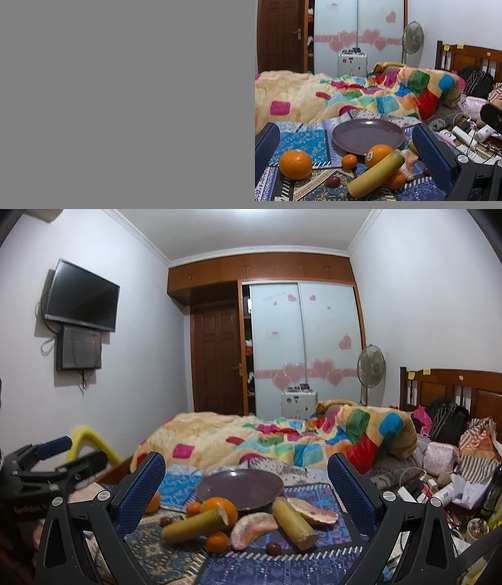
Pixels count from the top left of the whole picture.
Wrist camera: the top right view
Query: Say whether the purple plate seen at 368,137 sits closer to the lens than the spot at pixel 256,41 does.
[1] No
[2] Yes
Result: 2
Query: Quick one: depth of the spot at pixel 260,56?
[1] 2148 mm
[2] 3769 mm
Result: 1
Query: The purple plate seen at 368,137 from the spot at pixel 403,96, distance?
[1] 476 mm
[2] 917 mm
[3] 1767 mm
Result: 1
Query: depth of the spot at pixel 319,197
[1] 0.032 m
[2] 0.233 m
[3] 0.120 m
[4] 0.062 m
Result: 2
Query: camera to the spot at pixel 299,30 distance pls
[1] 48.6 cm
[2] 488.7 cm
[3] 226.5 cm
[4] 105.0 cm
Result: 3
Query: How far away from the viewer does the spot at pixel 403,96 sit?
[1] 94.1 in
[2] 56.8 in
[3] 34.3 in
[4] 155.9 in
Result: 3
